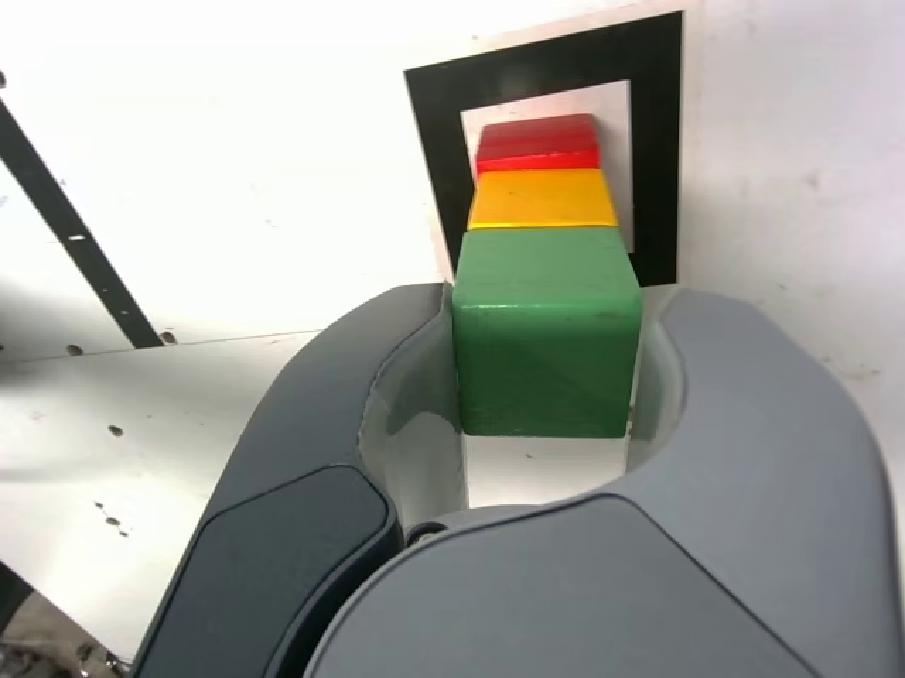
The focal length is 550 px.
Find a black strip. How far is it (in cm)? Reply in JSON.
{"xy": [105, 276], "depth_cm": 27.9}
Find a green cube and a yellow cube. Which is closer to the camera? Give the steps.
Green cube: at (545, 297), depth ≈ 11.2 cm
Yellow cube: at (529, 198), depth ≈ 15.6 cm
Compare the depths: 11.2 < 15.6
Closer to the camera: green cube
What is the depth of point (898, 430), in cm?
27.5
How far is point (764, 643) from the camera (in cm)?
4.8
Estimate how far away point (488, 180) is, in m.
0.173
